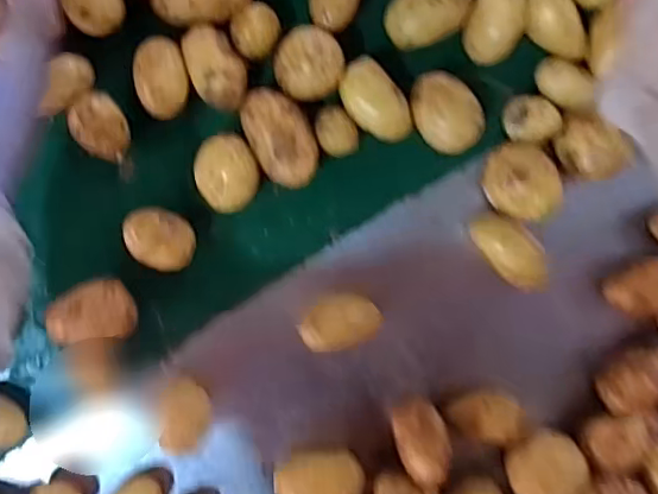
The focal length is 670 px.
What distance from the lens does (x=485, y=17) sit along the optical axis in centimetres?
42.2

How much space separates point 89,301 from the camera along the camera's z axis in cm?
42.9

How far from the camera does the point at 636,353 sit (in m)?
0.467

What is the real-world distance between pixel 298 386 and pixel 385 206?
0.140m

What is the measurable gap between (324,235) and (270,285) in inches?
2.05

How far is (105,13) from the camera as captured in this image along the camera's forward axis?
0.410 m

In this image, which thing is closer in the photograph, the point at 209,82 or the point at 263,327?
the point at 209,82

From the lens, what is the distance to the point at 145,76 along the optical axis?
42.4 cm

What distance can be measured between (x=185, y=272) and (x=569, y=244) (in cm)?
25.5

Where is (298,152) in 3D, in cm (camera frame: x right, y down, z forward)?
(-2.0, -6.0, 42.4)

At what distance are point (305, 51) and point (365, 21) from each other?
0.060 m

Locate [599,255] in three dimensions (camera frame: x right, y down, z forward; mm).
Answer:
(169, 4, 461)

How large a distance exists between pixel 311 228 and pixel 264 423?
142 mm

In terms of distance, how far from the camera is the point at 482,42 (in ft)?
1.406

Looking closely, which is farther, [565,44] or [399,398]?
[399,398]

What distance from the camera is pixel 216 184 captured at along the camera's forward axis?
43.0 cm

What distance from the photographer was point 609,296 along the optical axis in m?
0.466

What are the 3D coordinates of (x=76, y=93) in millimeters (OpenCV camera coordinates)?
(-167, -102, 419)

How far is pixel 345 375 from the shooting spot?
1.594 ft

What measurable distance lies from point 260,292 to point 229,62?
0.162m

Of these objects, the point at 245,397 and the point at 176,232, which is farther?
the point at 245,397
